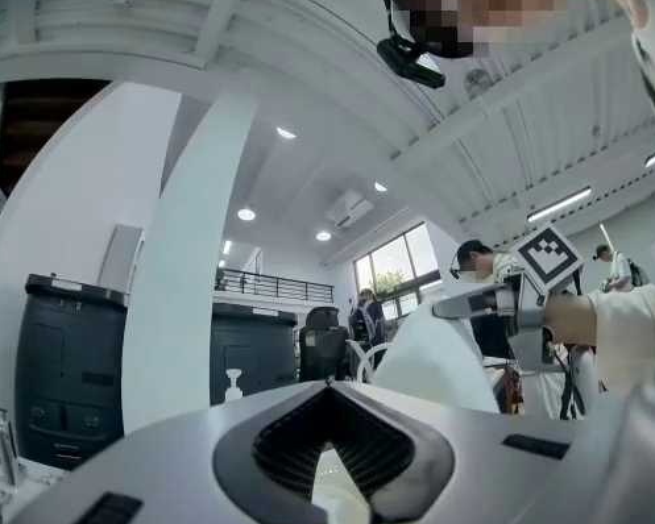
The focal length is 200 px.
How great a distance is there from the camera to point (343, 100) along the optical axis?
1.439m

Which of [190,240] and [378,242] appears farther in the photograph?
[378,242]

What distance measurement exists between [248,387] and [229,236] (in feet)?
21.448

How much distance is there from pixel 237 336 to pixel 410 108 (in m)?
2.148

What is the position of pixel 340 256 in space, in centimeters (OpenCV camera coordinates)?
(53.3, -24.7, 807.9)

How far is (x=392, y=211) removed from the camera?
6050 mm

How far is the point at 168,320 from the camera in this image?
40.3 centimetres

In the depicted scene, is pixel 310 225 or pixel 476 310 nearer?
pixel 476 310

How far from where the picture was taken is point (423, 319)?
0.800 ft

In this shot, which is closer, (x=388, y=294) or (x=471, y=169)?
(x=471, y=169)

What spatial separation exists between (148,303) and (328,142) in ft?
5.355

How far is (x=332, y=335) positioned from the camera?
1422 mm

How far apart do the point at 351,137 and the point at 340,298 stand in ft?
22.541

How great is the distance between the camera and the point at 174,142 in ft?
9.549

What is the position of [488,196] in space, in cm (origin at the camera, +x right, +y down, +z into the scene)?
(234.9, -101.8, 241.3)

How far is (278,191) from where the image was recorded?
6.146 meters

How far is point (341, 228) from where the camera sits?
7455mm

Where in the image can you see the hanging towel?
(440, 361)
